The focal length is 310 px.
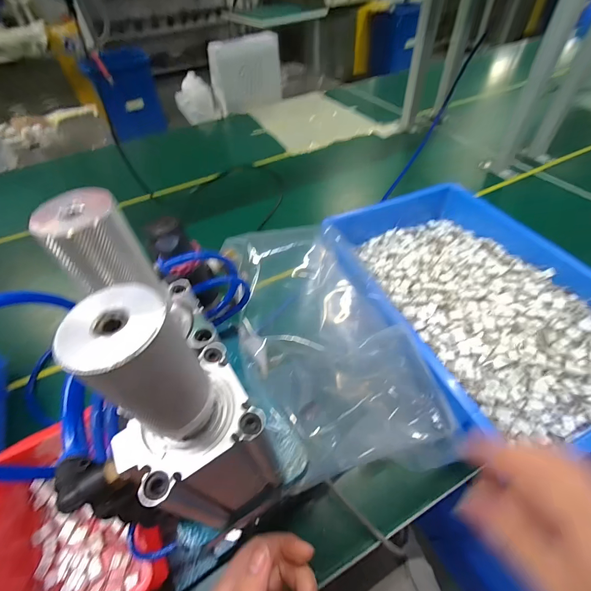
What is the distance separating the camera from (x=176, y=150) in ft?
4.28

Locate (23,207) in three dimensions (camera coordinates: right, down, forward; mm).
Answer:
(-925, -300, 1046)

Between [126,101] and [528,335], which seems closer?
[528,335]

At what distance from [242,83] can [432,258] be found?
3.112ft

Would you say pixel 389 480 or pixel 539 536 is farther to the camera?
pixel 389 480

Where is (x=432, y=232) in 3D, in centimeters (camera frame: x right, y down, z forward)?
(27.0, -12.3, 60.7)

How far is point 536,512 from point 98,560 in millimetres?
393

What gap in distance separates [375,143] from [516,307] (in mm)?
676

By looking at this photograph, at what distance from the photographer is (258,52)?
102.7 cm

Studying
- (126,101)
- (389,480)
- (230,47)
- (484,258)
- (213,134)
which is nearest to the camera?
(389,480)

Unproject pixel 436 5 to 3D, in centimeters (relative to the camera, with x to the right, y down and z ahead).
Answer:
(33.4, -68.5, 72.9)

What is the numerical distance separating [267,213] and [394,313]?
41.0cm

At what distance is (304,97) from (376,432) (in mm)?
1194

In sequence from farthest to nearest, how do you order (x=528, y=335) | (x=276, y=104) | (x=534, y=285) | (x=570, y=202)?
(x=276, y=104)
(x=570, y=202)
(x=534, y=285)
(x=528, y=335)

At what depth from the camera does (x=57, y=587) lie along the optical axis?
0.990ft

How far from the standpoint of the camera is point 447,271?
510 millimetres

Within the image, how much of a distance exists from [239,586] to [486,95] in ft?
3.77

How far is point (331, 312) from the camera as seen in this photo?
374mm

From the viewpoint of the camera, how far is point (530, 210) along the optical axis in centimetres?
72.9

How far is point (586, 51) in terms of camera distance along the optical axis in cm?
62.8

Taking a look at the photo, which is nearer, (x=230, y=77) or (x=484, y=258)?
(x=484, y=258)

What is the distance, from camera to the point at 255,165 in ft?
2.85

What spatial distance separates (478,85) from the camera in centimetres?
86.5
